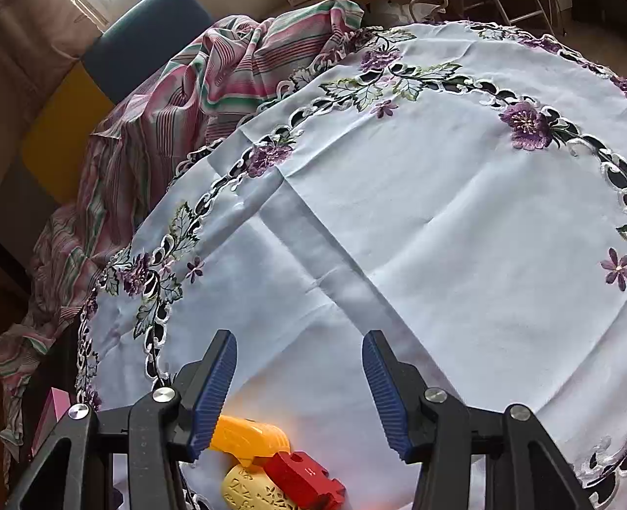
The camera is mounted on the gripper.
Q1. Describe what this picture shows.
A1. A gripper with two blue-padded fingers is held over a table with an embroidered white cloth, with a few small orange, yellow and red objects near the fingers and a striped fabric draped beyond the table's edge.

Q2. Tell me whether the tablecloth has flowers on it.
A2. Yes, it does.

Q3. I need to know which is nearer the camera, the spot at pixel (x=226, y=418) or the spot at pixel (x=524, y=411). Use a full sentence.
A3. Of the spot at pixel (x=226, y=418) and the spot at pixel (x=524, y=411), nearest the camera position is the spot at pixel (x=524, y=411).

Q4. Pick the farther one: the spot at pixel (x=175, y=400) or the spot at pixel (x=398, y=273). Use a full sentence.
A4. Comparing the spot at pixel (x=398, y=273) and the spot at pixel (x=175, y=400), the more distant object is the spot at pixel (x=398, y=273).

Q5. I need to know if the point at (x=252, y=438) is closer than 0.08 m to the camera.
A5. no

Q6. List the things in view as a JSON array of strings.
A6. ["gripper fingers", "white embroidered tablecloth", "striped fabric", "orange object", "yellow object with cut-out pattern", "red object", "pink object"]

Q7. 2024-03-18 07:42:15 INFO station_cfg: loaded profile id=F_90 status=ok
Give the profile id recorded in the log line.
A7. The profile id is F_90.

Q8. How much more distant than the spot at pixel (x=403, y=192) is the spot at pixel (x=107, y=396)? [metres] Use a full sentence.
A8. The difference in camera distance, the spot at pixel (x=107, y=396) minus the spot at pixel (x=403, y=192), is 0.045 m.

